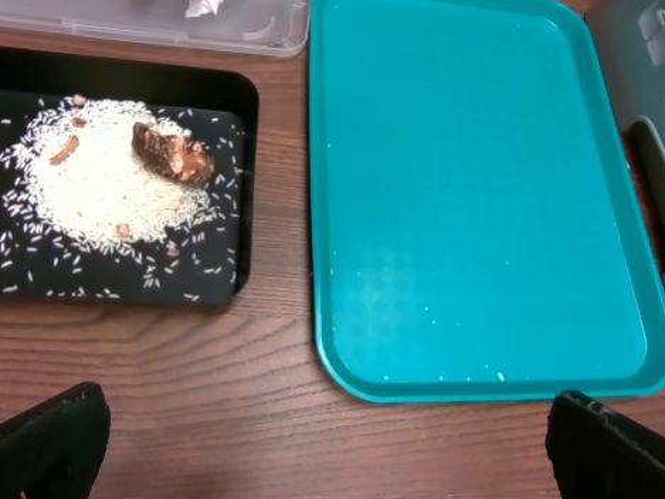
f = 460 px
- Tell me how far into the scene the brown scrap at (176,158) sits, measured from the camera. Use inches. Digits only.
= 13.8
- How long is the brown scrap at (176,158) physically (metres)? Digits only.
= 0.060
